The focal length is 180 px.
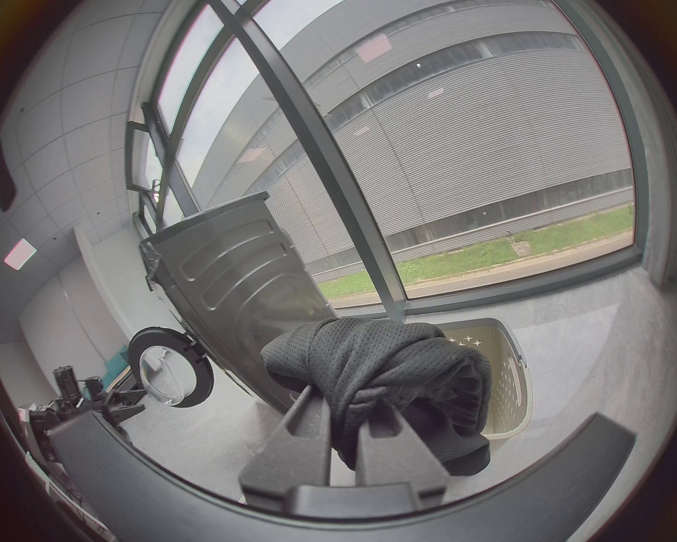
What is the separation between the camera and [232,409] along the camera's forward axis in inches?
33.31

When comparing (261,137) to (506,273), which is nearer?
(506,273)

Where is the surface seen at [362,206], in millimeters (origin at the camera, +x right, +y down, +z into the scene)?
(97, -275, 772)

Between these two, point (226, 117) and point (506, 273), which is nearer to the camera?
point (506, 273)

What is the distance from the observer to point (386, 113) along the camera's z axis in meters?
0.56

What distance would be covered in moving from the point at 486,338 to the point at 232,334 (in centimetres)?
59.1

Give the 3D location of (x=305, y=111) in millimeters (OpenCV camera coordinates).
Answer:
(-140, -643, 591)

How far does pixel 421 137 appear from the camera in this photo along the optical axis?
1.844ft

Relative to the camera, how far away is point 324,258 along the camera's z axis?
1.08 metres

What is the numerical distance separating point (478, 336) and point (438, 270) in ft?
1.73

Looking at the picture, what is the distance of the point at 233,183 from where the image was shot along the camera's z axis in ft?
3.63

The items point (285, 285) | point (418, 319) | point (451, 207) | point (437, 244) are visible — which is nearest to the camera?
point (285, 285)

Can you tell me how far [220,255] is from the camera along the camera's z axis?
1.337 feet

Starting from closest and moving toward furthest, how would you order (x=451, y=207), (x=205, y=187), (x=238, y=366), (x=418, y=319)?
1. (x=238, y=366)
2. (x=451, y=207)
3. (x=418, y=319)
4. (x=205, y=187)

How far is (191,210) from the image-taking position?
4.588 feet

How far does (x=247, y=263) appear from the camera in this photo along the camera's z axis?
0.46 metres

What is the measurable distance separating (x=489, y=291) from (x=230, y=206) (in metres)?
1.06

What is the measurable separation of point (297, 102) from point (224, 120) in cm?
75.3

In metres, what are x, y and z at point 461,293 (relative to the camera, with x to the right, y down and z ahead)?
(0.591, 0.115, 0.793)

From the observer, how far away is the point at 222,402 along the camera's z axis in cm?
92.8

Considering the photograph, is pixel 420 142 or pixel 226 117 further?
pixel 226 117

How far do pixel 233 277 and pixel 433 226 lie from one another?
0.77m

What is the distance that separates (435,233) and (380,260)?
272 millimetres
